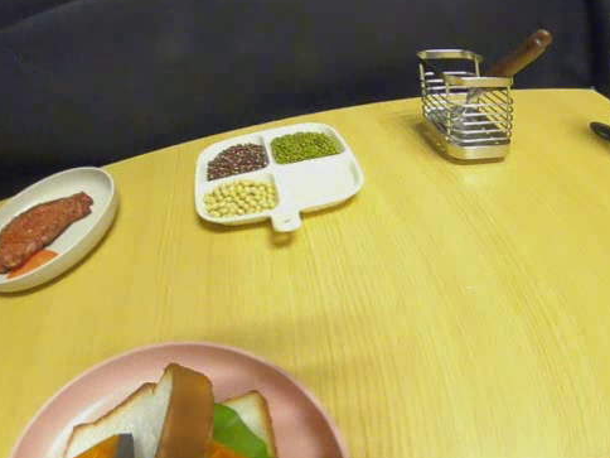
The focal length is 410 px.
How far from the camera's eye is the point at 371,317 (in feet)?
0.858

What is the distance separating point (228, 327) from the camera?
0.271 m

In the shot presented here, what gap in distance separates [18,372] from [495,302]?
0.363m

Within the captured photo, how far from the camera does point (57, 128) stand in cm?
48.8

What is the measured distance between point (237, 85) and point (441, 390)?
0.463 meters

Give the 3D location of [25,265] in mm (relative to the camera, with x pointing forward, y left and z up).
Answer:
(347, 279, -37)

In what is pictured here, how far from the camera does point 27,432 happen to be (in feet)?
0.541

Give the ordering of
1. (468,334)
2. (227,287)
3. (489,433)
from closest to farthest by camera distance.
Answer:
(489,433)
(468,334)
(227,287)

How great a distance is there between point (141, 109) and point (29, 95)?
159mm

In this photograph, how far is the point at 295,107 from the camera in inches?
21.58

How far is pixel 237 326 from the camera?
0.271m

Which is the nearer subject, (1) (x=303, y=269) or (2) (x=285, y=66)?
(1) (x=303, y=269)

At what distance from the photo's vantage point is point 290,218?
331mm

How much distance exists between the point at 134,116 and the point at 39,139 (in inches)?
5.83

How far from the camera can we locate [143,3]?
0.404 m

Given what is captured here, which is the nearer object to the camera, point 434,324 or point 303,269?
point 434,324

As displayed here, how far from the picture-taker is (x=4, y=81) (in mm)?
415

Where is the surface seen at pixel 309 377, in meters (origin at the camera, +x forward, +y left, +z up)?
(0.233, -0.007, -0.099)

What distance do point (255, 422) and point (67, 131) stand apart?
1.689ft

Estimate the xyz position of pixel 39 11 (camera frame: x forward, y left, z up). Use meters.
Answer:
(0.368, 0.286, 0.329)

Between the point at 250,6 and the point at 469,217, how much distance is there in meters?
0.369

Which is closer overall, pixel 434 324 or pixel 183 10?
pixel 434 324

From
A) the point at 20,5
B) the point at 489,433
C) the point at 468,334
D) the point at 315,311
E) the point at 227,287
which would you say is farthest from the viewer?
the point at 20,5
